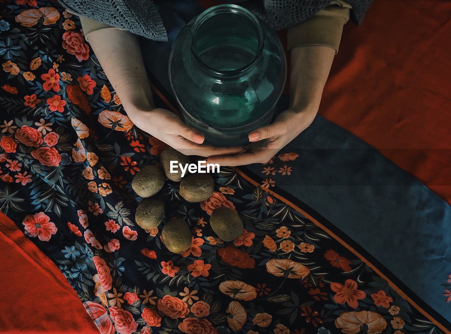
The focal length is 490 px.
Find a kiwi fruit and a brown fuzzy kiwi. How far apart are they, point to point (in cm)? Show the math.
Kiwi fruit: at (196, 187), depth ≈ 83.3 cm
Brown fuzzy kiwi: at (226, 223), depth ≈ 82.2 cm
Gap across the image ≈ 7.8 cm
Depth gap = 83.3 - 82.2 = 1.1 cm
Total distance = √(gap across the image² + depth gap²) = √(7.8² + 1.1²) = 7.9 cm
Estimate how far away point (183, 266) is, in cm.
84.8
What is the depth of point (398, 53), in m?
0.927
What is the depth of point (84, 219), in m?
0.865
